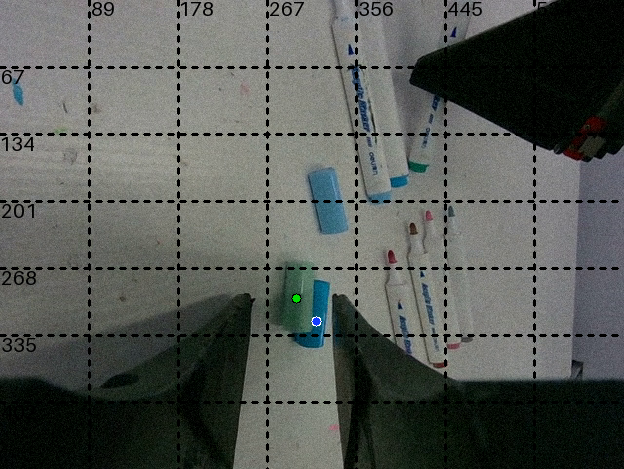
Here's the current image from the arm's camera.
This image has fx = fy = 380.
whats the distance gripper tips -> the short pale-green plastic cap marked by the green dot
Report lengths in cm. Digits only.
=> 1.9
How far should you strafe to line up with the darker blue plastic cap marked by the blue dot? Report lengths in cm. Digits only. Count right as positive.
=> +0.7
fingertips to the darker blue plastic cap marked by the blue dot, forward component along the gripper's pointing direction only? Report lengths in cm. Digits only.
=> 0.6
